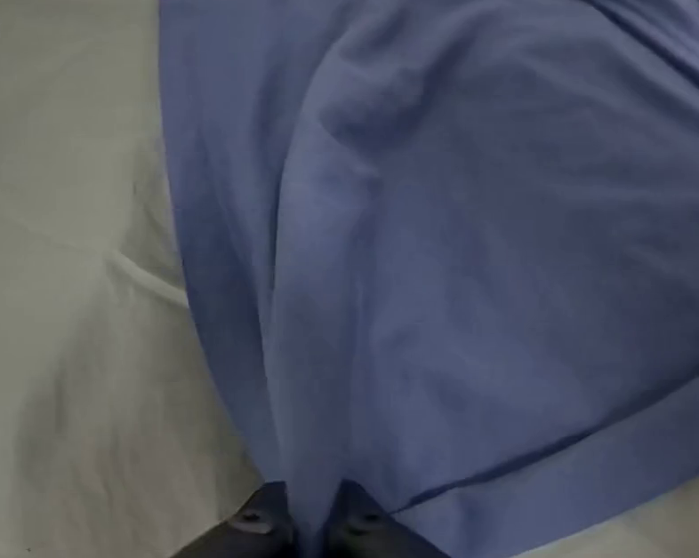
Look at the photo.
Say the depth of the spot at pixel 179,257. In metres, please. 0.193 meters.
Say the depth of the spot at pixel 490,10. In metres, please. 0.310 meters.
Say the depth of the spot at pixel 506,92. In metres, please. 0.257 meters.
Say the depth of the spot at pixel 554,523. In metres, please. 0.158 meters.
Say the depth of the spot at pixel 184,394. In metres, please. 0.166 meters.
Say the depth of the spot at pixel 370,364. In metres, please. 0.166 meters.
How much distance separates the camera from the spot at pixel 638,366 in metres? 0.178 meters.
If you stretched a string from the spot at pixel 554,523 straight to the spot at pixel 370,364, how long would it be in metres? 0.089 meters.
